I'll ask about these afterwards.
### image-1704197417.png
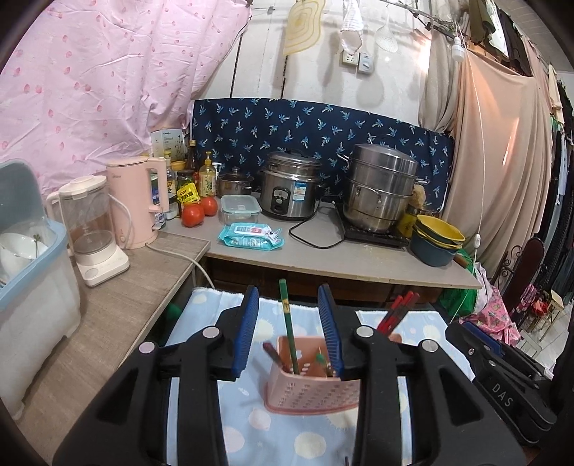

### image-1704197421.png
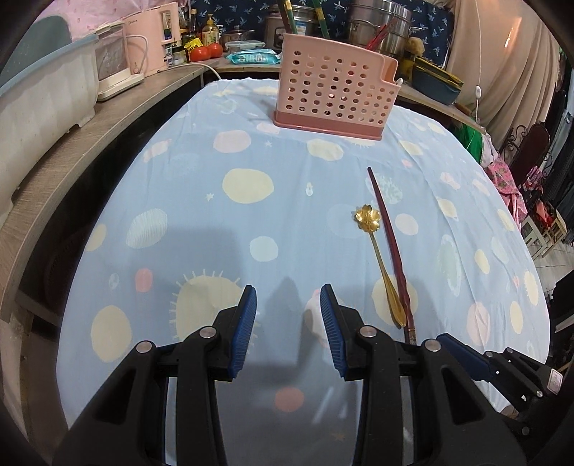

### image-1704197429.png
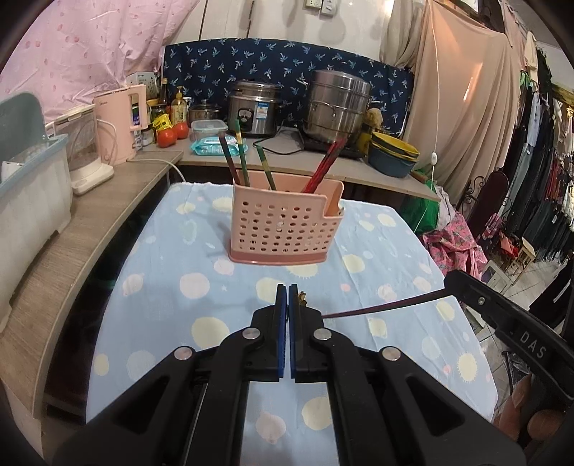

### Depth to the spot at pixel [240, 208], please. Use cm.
around 32 cm

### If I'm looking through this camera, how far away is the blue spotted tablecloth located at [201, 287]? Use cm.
around 32 cm

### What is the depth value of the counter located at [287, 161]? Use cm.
around 75 cm

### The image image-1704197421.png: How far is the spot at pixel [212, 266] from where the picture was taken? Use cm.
around 17 cm

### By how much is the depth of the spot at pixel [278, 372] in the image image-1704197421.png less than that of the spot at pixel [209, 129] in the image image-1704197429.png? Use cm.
63 cm

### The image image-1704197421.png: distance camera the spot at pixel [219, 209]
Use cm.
around 20 cm

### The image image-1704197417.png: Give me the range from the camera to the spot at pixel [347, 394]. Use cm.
around 24 cm

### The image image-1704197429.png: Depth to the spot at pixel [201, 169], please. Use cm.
around 74 cm

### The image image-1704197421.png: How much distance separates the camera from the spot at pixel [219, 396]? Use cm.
around 11 cm

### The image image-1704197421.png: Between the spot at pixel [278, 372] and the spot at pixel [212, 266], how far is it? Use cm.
around 9 cm

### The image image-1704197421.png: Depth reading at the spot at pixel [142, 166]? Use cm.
around 23 cm

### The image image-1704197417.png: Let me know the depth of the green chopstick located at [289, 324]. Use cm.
around 24 cm

